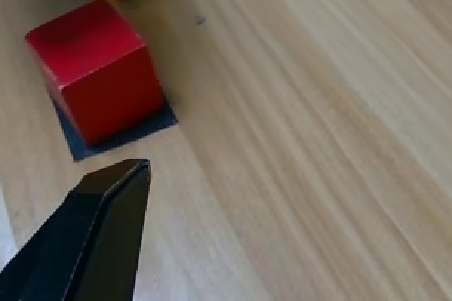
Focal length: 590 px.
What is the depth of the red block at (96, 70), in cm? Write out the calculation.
Physical span ≈ 4.2 cm
Edges: (53, 93), (145, 46)
Apparent span = √((145 - 53)² + (93 - 46)²) = 103 px
Depth = focal length × physical span / apparent span = 590 × 4.2 / 103 = 24.1 cm
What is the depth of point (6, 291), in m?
0.08
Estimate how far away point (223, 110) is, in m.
0.27
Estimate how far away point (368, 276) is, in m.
0.21
